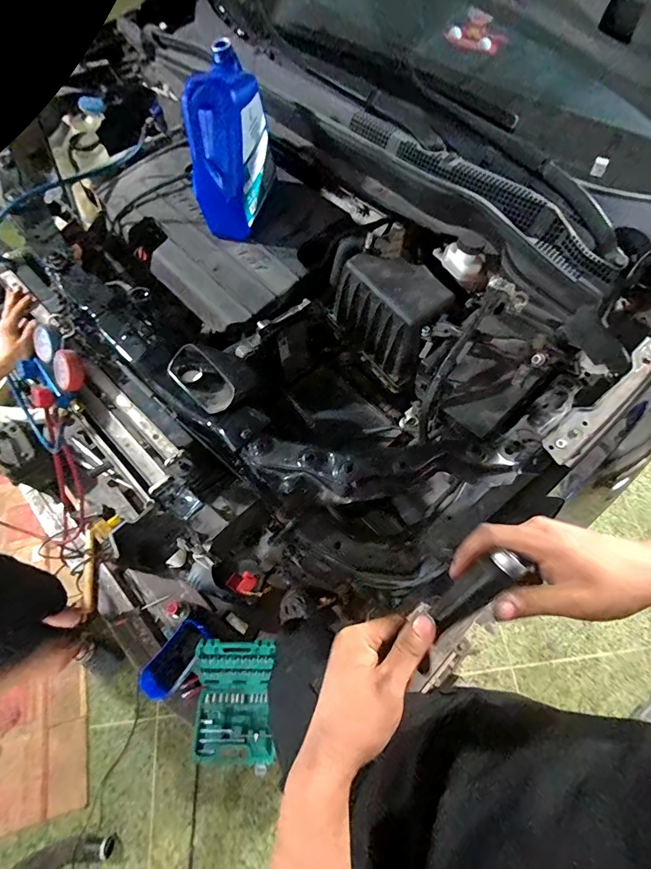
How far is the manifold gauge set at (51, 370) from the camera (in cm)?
77.3
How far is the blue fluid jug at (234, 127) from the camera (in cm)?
79.1
